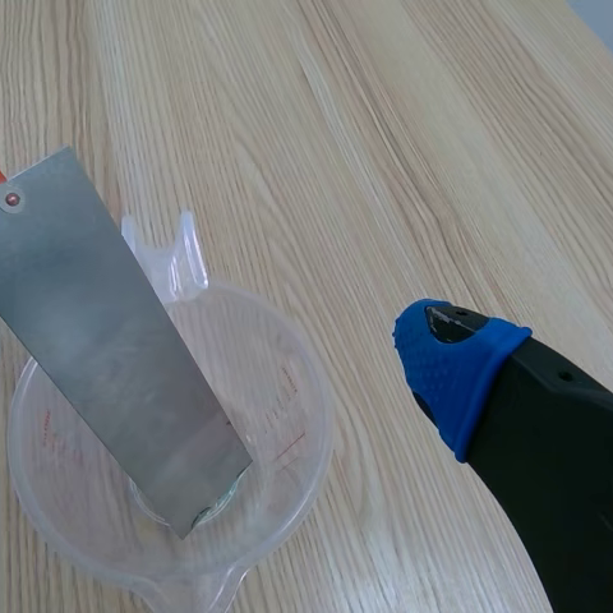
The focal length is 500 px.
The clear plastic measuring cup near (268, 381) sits 9.9 inches from the camera.
